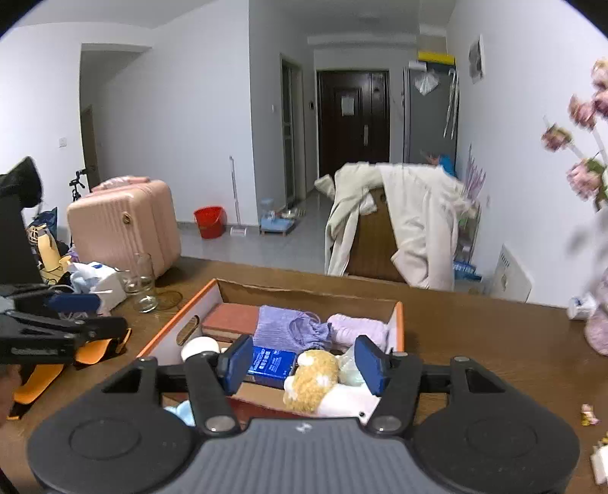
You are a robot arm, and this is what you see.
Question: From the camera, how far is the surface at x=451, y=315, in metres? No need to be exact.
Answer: 0.49

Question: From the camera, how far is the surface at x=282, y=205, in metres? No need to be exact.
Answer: 3.45

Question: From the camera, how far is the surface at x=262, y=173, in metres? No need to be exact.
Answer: 2.83

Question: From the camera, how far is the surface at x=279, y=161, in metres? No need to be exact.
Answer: 3.17

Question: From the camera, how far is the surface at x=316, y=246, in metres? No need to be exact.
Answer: 2.61

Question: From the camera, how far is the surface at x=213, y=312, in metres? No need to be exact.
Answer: 0.47

